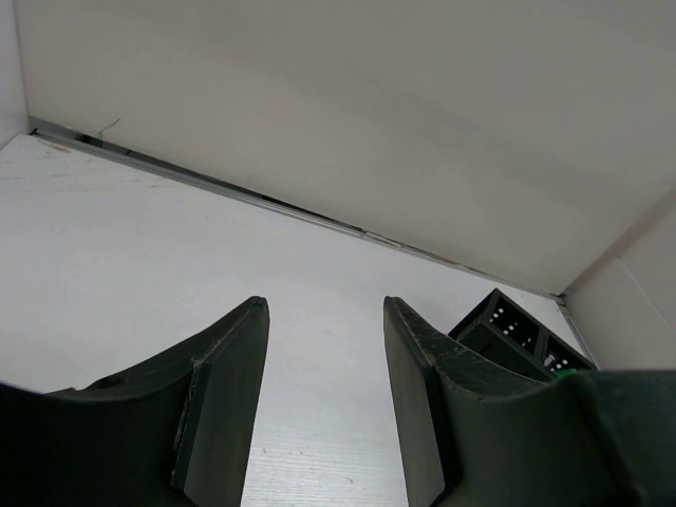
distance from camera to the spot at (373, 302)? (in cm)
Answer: Looks like 68.9 cm.
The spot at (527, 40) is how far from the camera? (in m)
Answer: The spot at (527, 40) sits about 0.605 m away.
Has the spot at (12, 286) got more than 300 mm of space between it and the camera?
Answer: Yes.
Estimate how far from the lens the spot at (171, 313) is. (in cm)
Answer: It's roughly 51.3 cm from the lens.
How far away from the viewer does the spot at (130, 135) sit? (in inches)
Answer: Close to 26.0 in.
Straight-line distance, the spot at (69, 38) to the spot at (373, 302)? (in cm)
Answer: roughly 58.0 cm
